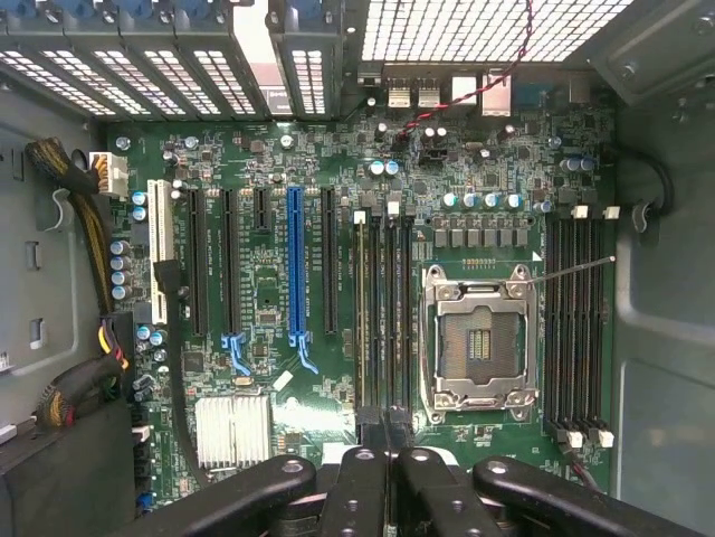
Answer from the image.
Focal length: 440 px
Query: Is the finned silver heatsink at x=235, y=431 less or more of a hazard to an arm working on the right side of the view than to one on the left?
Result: less
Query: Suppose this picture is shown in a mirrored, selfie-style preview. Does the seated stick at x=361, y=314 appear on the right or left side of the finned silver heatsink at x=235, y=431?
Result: left
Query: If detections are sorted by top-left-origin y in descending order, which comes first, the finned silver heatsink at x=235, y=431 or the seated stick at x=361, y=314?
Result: the finned silver heatsink
